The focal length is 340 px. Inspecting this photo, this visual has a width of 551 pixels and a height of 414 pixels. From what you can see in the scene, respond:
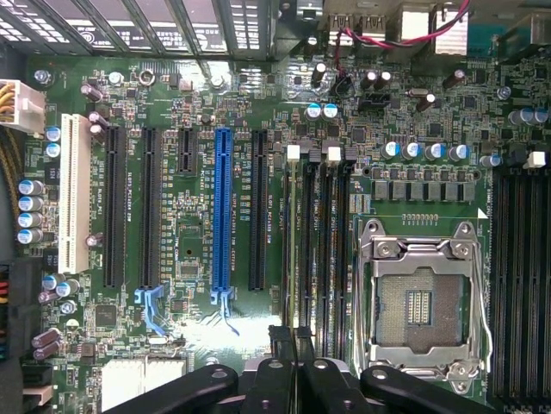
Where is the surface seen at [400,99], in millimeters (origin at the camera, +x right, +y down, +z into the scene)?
(76, -68, 205)

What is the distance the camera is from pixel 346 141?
20.4cm

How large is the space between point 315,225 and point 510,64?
156mm

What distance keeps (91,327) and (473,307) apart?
0.751 ft

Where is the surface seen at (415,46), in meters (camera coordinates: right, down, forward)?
(0.077, -0.090, 0.183)

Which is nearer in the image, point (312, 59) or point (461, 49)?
point (461, 49)

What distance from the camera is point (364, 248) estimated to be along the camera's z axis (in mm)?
201

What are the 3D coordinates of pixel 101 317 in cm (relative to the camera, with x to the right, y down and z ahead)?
(-10.3, 6.3, 19.9)

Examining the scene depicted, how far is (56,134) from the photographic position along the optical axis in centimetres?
19.1

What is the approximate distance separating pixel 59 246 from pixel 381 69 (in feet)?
0.693

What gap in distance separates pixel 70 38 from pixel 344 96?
6.12 inches

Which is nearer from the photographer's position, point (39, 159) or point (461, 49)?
point (461, 49)

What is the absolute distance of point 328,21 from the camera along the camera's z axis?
0.610 ft

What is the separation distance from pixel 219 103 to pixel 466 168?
154 millimetres

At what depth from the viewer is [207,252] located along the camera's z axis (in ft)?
0.659

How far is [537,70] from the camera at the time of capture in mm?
208

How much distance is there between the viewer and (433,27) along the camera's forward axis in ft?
0.576

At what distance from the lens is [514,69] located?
20.7 centimetres

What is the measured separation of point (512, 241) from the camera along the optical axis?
0.205m

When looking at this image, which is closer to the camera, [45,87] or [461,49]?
[461,49]

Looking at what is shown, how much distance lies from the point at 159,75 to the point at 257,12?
7.7cm
